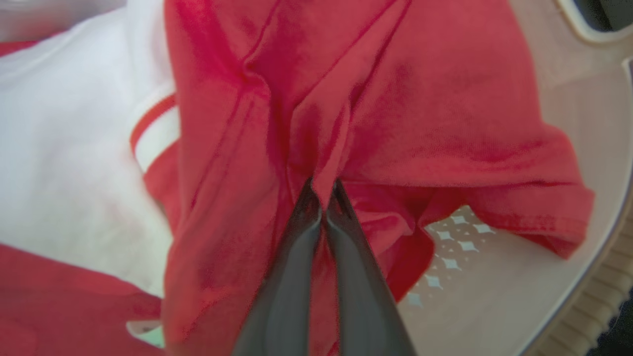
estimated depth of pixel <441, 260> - 12.2 centimetres
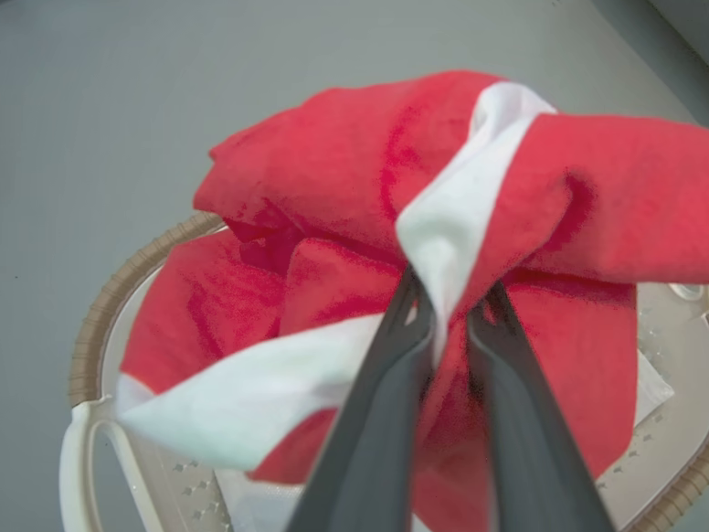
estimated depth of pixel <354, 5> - 43.4 centimetres
